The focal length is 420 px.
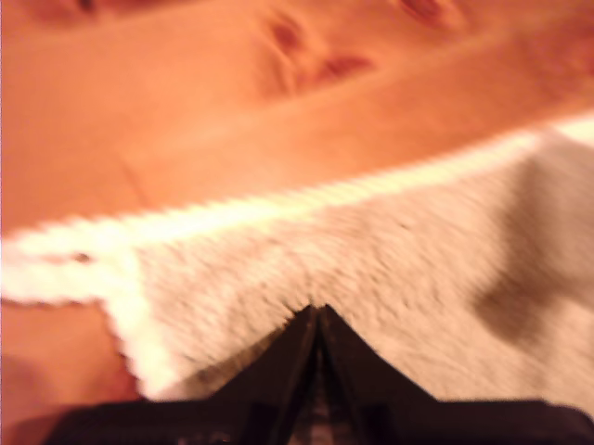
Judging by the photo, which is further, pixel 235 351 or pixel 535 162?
pixel 535 162

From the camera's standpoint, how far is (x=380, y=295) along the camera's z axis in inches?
5.63

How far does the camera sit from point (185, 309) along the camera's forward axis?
123mm

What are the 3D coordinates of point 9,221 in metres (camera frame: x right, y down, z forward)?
(-0.081, -0.003, 0.115)

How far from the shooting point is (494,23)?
7.59 inches

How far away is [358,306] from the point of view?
0.140 m

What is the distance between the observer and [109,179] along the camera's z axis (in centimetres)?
12.6

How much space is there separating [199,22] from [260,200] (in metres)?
0.067

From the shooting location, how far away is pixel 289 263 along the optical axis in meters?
0.136

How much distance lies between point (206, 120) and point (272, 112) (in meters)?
0.023

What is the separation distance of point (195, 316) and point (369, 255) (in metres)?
0.061

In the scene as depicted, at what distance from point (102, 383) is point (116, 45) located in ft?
0.340

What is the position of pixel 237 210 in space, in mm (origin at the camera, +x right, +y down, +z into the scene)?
(-23, -6, 135)

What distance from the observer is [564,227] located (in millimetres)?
176

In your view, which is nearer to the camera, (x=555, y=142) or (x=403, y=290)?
(x=403, y=290)

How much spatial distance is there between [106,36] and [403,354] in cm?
14.2

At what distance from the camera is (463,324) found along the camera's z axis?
5.91 inches

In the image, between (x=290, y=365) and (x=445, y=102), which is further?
(x=445, y=102)

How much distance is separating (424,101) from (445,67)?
21mm

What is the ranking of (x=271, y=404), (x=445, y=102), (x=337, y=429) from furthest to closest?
(x=445, y=102) > (x=337, y=429) > (x=271, y=404)

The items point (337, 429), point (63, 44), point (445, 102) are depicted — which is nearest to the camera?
point (337, 429)

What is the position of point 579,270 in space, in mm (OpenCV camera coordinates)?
(112, 16, 173)

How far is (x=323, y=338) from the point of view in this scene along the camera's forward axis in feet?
0.376
